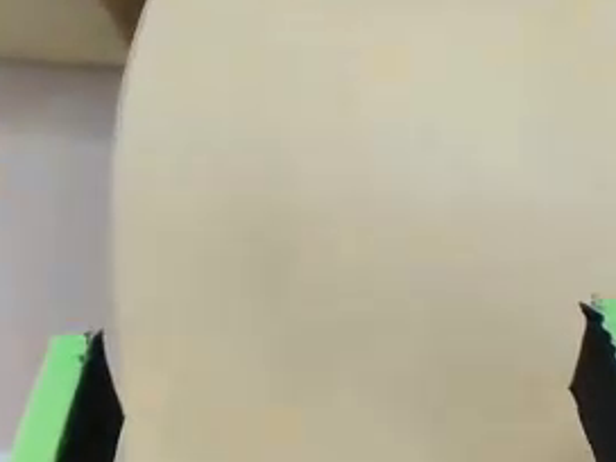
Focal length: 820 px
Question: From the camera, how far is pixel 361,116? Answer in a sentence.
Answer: Pixel 361,116 has a depth from the camera of 0.246 meters.

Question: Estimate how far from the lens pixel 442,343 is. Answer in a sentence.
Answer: Pixel 442,343 sits 0.221 meters from the camera.

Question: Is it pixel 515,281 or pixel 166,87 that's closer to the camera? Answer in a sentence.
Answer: Between pixel 515,281 and pixel 166,87, the one that comes first in depth is pixel 515,281.

